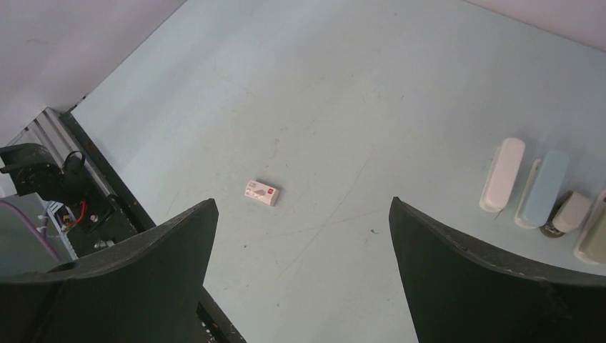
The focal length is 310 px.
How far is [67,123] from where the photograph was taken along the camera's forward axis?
0.74m

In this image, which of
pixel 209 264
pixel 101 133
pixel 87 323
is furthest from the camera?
pixel 101 133

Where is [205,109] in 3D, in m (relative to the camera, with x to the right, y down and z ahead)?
(-0.210, -0.130, 0.646)

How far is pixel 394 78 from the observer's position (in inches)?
21.93

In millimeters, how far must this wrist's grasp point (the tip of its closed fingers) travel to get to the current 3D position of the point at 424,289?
65

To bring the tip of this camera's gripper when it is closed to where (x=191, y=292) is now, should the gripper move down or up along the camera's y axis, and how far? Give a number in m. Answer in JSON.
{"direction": "down", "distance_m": 0.029}

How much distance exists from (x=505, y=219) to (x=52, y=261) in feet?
2.64

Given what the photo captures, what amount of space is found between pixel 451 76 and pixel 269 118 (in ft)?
1.10

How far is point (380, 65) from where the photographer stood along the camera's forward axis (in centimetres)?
57.5

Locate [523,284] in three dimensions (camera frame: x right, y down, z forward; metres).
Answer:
(0.042, 0.022, 0.059)

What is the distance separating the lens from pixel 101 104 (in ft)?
2.42

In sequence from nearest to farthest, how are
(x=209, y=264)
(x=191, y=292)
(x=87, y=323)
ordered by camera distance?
(x=87, y=323) → (x=191, y=292) → (x=209, y=264)

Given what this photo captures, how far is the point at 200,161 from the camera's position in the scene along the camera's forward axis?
0.60 m

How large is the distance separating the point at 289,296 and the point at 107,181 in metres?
0.46

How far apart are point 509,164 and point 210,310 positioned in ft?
1.62

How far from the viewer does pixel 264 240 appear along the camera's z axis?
51.0cm

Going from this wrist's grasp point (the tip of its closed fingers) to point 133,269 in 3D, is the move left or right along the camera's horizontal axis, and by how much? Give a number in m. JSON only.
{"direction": "left", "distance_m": 0.041}

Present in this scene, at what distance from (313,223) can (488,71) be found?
39.0cm

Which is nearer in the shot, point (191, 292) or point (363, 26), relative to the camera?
point (191, 292)

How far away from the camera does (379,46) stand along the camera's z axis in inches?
23.28

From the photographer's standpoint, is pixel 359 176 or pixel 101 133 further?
pixel 101 133

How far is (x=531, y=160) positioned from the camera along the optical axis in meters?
0.45

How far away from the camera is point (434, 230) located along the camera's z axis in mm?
103

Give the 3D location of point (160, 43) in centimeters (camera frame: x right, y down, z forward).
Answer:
(-36.2, -32.0, 76.2)

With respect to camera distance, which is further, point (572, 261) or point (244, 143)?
point (244, 143)

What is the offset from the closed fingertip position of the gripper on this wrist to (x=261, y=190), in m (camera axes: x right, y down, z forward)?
(-0.073, 0.015, 0.374)

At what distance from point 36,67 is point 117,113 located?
226 mm
